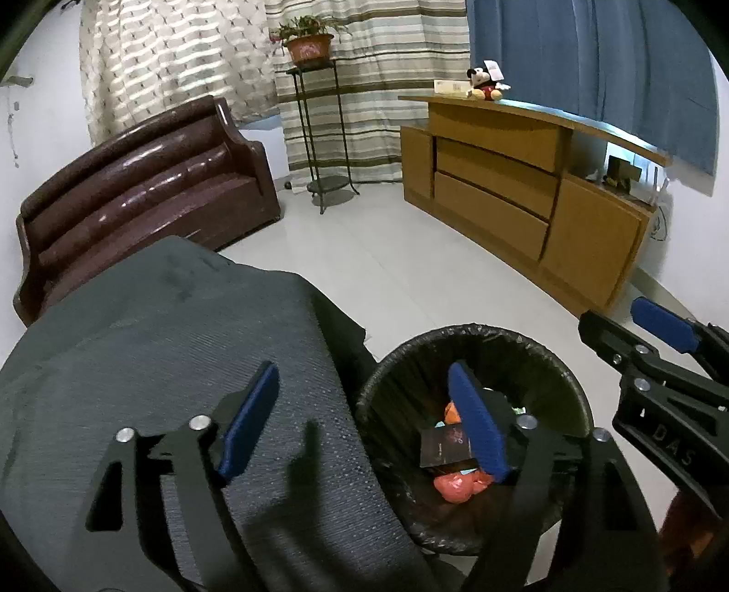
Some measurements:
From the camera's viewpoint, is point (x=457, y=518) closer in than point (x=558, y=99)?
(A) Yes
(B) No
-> (A)
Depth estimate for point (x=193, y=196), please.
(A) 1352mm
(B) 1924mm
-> (A)
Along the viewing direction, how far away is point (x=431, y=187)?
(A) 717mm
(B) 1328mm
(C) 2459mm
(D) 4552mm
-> (B)
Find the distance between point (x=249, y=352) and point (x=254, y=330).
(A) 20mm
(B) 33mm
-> (A)
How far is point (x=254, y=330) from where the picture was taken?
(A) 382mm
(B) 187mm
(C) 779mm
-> (B)
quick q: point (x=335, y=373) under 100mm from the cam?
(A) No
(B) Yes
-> (A)
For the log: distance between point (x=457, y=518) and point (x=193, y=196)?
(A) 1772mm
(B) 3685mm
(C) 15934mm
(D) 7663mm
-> (A)
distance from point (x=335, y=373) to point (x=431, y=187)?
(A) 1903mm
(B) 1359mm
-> (B)
